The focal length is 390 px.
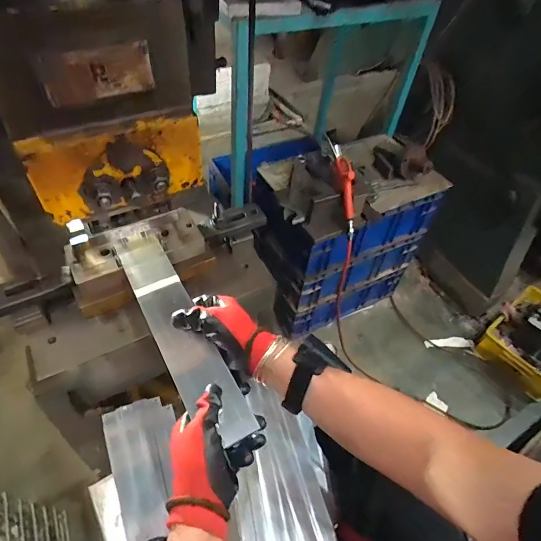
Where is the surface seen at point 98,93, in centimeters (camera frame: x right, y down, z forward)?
(-15.2, -15.7, 34.1)

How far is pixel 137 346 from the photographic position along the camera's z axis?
1.861ft

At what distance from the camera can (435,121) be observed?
1.321m

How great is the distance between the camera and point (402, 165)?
3.570 ft

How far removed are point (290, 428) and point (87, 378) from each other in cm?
31.8

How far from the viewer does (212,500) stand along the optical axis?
349 millimetres

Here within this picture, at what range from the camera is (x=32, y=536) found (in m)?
0.718

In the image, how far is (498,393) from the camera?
1.317 m

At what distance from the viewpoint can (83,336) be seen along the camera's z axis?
1.783 ft

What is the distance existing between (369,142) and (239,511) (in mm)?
1105

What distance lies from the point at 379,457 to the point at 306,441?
9.86 inches

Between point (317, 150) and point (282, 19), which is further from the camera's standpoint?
point (317, 150)

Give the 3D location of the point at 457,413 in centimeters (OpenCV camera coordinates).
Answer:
(62.3, 47.6, 128.4)

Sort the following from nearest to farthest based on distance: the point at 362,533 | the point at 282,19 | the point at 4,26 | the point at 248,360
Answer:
the point at 4,26, the point at 248,360, the point at 362,533, the point at 282,19

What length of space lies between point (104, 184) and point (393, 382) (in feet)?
4.124

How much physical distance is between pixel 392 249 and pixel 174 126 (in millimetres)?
988

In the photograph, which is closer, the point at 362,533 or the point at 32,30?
the point at 32,30

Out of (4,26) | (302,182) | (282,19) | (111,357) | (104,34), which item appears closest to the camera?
(4,26)

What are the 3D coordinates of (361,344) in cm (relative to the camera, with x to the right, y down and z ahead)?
(34.4, 28.3, 146.3)

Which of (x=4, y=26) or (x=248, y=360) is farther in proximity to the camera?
(x=248, y=360)

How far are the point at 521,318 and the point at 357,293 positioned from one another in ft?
1.675

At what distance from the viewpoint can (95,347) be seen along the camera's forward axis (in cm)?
54.7

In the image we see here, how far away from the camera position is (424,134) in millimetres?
1293
